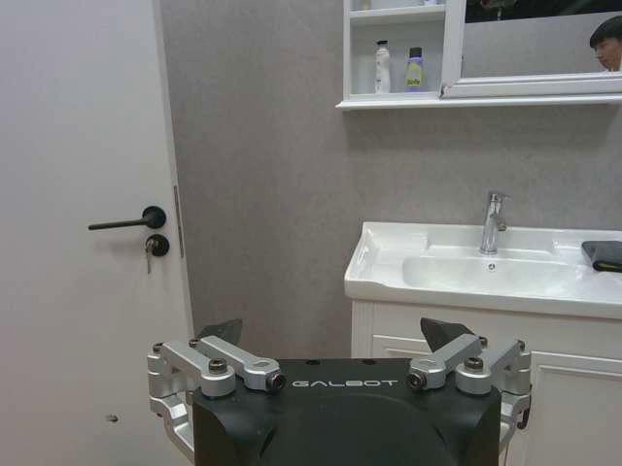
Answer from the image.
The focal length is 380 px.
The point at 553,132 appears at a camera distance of 110.3 cm.
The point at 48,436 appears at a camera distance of 97.8 cm.
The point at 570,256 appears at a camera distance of 111.2 cm.
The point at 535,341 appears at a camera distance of 80.9 cm.
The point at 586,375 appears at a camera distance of 80.6 cm.
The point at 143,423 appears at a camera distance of 97.3 cm.
